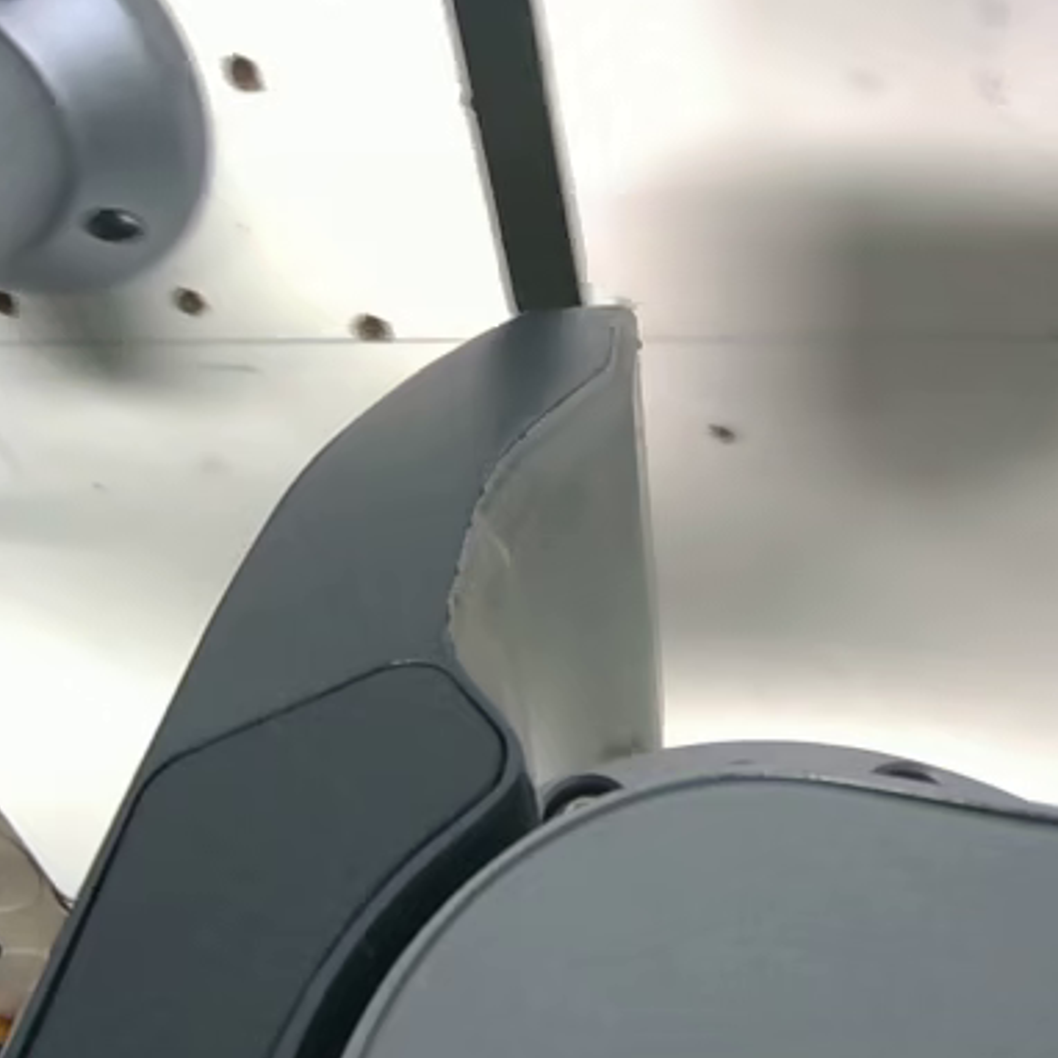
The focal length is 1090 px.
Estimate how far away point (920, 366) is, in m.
0.264
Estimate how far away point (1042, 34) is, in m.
0.215
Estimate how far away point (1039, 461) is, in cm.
27.5
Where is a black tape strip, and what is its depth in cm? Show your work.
Location: (497, 29)
Edges: (454, 34), (536, 19)
Size in the image = √((536 - 454)² + (34 - 19)²) = 83 px
Physical size ≈ 1.8 cm
Distance from the camera = focal length × physical size / size in the image = 1090 × 1.8 / 83 = 23.6 cm
